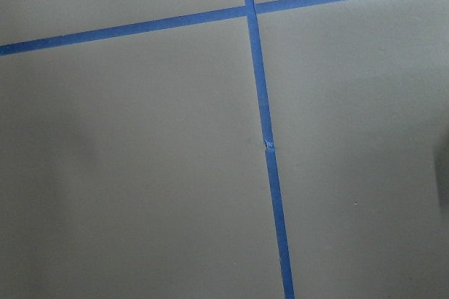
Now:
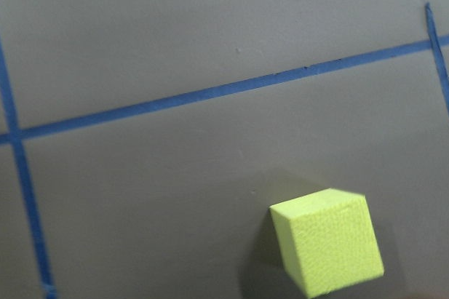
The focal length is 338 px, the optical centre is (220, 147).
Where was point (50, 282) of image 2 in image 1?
[271, 140]
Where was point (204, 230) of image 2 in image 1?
[409, 110]
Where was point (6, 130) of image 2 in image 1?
[244, 3]
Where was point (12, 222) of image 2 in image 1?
[243, 85]
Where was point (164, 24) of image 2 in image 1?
out of view
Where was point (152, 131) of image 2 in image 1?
[372, 13]
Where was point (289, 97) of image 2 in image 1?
out of view
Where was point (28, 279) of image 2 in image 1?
[253, 135]
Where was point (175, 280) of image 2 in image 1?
[378, 151]
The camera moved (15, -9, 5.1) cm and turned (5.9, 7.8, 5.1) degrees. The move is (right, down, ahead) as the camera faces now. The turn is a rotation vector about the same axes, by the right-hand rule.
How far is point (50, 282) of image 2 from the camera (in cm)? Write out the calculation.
Match in image 1: (271, 140)
Lens distortion: small
With the camera's turn undone = (271, 140) rotated by (-5.9, -7.8, -5.1) degrees = (225, 172)
Parallax in x = 225 − 50 = 175 px
Pixels from centre = 225 − 220 = 5 px
Depth = (focal length × move right − pixels from centre × move ahead) ÷ parallax = (338 × 15 − 5 × 5.1) ÷ 175 = (5070 − 25.5) ÷ 175 = 5044.5 ÷ 175 = 28.8 cm
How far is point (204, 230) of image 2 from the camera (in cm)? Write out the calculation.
Match in image 1: (409, 110)
Lens distortion: small
With the camera's turn undone = (409, 110) rotated by (-5.9, -7.8, -5.1) degrees = (349, 133)
Parallax in x = 349 − 204 = 145 px
Pixels from centre = 349 − 220 = 129 px
Depth = (focal length × move right − pixels from centre × move ahead) ÷ parallax = (338 × 15 − 129 × 5.1) ÷ 145 = (5070 − 657.9) ÷ 145 = 4412.1 ÷ 145 = 30.4 cm
